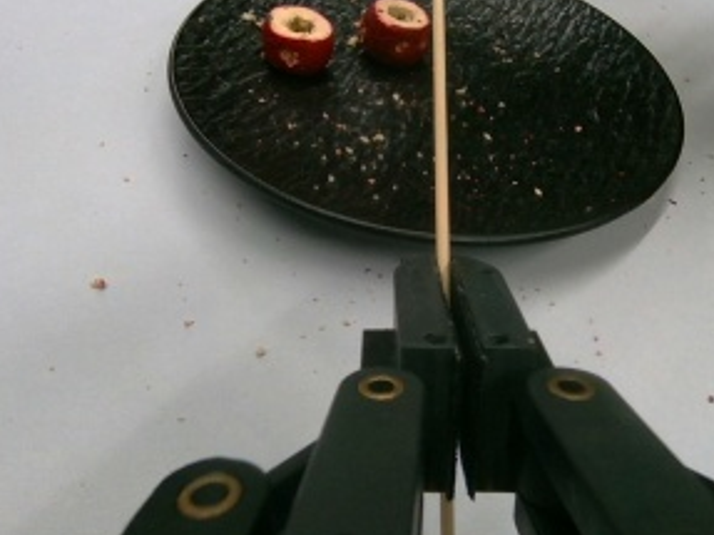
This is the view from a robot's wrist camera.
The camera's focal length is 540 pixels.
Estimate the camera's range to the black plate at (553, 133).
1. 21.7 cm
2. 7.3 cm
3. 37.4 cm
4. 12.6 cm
1
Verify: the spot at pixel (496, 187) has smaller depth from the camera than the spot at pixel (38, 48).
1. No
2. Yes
2
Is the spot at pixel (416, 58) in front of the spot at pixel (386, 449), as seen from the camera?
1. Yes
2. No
2
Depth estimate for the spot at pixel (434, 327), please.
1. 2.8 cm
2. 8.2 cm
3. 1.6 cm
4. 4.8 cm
2
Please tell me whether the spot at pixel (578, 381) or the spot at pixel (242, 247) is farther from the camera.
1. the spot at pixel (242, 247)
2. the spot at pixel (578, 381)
1
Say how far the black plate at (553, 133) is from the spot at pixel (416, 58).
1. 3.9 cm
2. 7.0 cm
2
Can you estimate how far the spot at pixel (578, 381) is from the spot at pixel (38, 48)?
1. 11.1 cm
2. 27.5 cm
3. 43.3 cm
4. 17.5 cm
2
